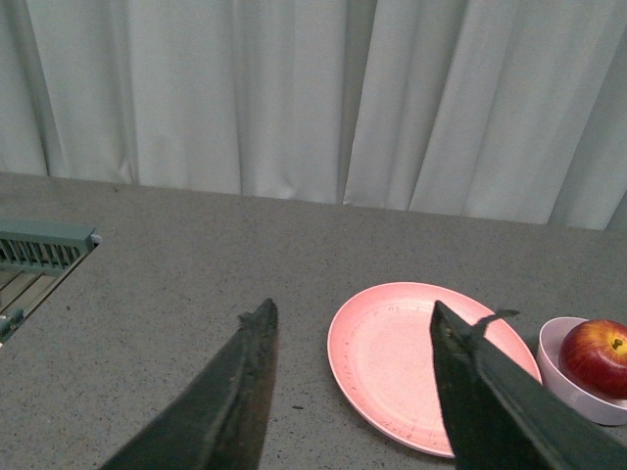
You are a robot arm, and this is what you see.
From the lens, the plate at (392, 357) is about 44cm away.
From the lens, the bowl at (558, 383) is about 40cm away.
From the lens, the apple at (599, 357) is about 39cm away.
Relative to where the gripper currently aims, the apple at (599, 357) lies 28cm to the right and 23cm down.
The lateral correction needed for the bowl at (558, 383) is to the right.
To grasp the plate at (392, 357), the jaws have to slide right.
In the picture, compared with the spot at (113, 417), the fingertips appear higher.
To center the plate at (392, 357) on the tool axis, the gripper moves 8cm to the right and 27cm down.
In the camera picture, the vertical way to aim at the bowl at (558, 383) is down.
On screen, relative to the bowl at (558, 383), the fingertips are higher.
